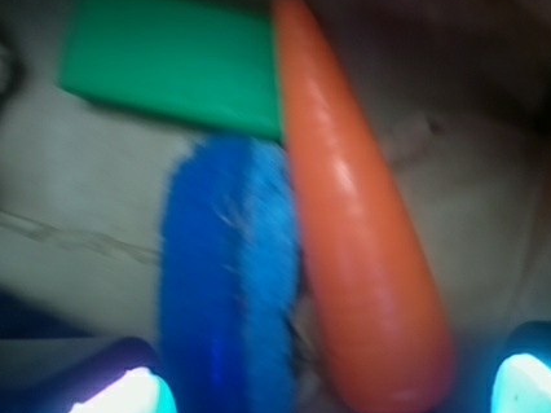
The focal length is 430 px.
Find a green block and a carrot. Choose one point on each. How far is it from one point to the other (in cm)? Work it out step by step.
Green block: pixel (151, 52), depth ≈ 10.3 cm
Carrot: pixel (387, 341), depth ≈ 9.0 cm
Gap in the image plane ≈ 8.7 cm
Depth gap = 10.3 − 9.0 = 1.3 cm
Total distance = √(gap in the image plane² + depth gap²) = √(8.7² + 1.3²) = 8.8 cm
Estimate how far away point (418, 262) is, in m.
0.09
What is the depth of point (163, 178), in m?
0.12
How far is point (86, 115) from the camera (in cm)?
11.4
